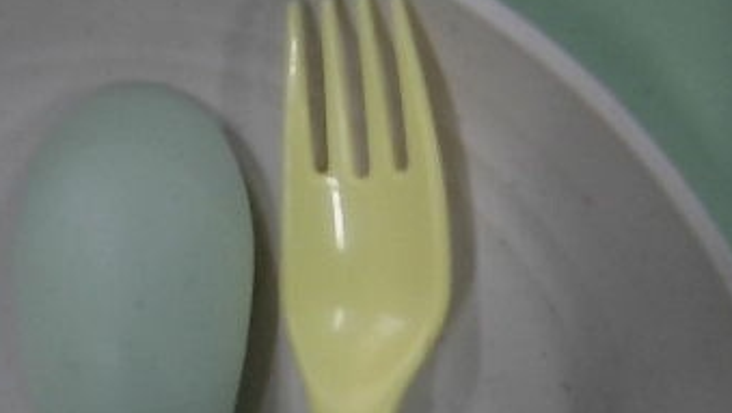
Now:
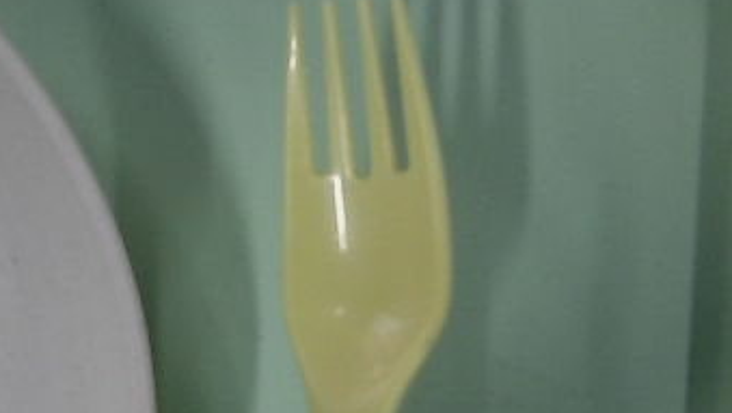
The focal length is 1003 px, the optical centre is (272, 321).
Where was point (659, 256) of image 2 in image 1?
out of view
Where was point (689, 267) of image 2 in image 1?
out of view
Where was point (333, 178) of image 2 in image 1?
moved
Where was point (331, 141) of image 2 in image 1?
moved
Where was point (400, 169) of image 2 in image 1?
moved
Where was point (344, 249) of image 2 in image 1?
moved
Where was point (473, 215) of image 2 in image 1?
out of view
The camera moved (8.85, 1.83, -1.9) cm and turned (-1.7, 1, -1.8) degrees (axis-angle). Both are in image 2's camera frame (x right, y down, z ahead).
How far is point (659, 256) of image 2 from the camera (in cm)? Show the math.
Same point in image 1: out of view, so can't triangulate
Depth by eye: about 17.8 cm
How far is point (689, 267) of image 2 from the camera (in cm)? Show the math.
Same point in image 1: out of view, so can't triangulate
Depth by eye: about 17.8 cm
